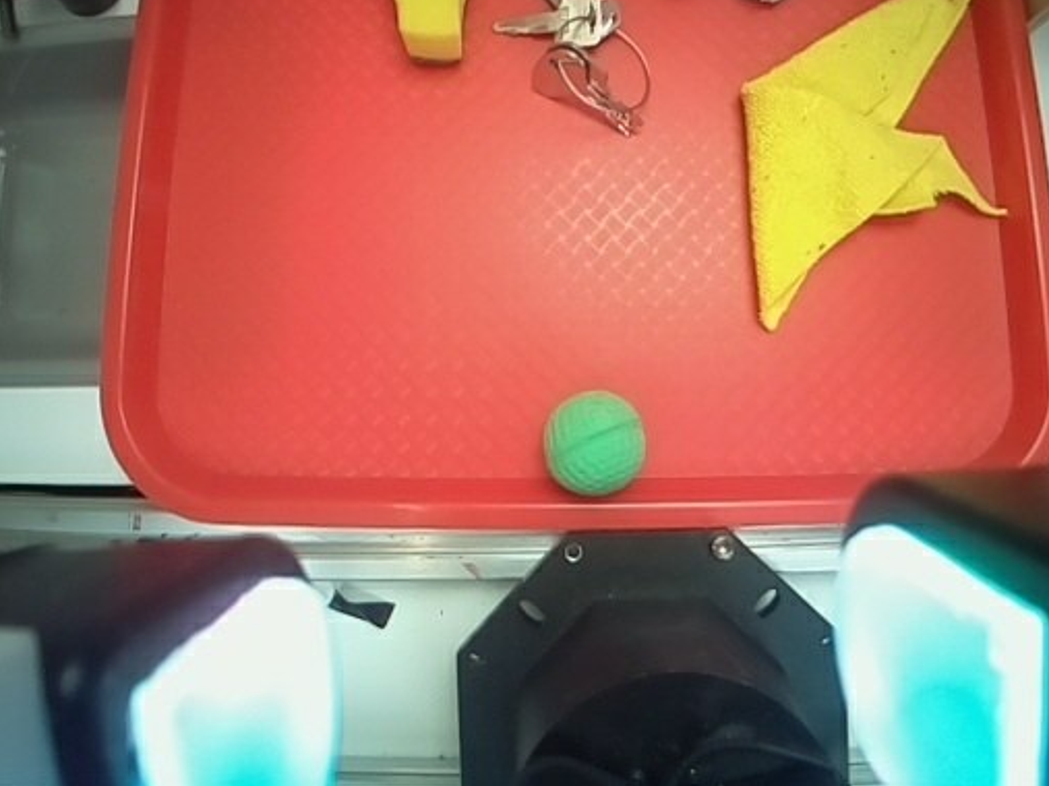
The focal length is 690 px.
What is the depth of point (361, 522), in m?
0.277
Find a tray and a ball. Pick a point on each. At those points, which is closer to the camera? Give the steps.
Tray: at (338, 315), depth ≈ 30.2 cm
Ball: at (594, 443), depth ≈ 26.9 cm
Compare the depths: 26.9 < 30.2
Closer to the camera: ball
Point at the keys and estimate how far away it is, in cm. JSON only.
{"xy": [580, 48], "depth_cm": 31.4}
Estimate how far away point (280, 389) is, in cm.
29.8
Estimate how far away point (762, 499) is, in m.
0.279
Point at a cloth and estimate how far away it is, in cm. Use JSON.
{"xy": [843, 147], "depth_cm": 30.0}
